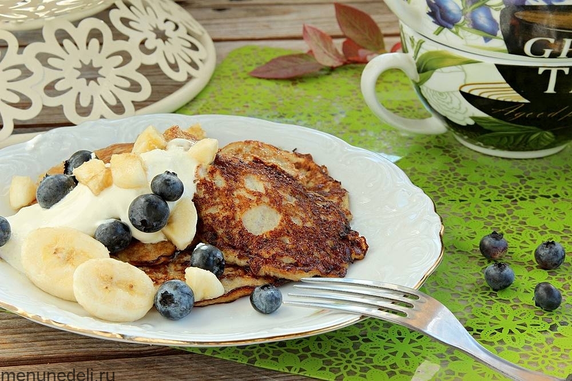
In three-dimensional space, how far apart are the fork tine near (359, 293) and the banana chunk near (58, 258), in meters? Somewhere around 0.115 m.
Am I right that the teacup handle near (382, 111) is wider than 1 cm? Yes
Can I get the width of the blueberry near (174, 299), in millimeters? Roughly 15 mm.
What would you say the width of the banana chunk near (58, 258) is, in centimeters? Something like 3.1 cm.
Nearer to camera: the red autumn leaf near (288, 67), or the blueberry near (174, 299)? Should be the blueberry.
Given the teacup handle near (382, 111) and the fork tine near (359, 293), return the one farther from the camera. It's the teacup handle.
